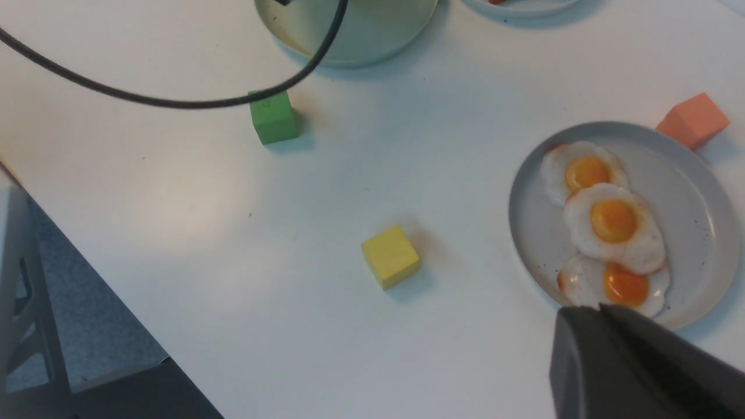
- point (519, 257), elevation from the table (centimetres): 1.7
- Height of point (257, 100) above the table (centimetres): 3.7
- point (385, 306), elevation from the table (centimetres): 0.0
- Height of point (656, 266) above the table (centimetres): 1.6
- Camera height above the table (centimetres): 43.3
